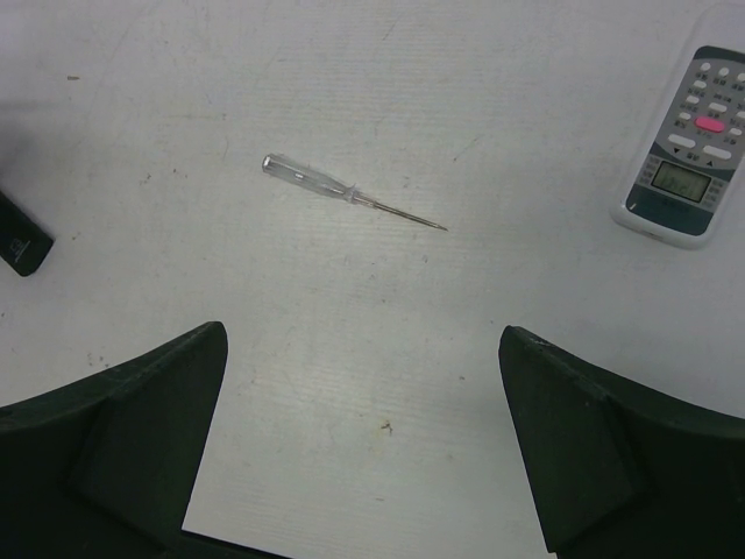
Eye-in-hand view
Prompt: If the arm must approach the thin pale translucent screwdriver at x=277, y=165 from the side without crossing over the black remote control at x=25, y=243 in the image, should it come from the right or left?
Response: right

Prompt: Suppose the image were accidentally flipped left-to-right. On which side of centre would the black remote control at x=25, y=243 then be, right or left?
Response: right

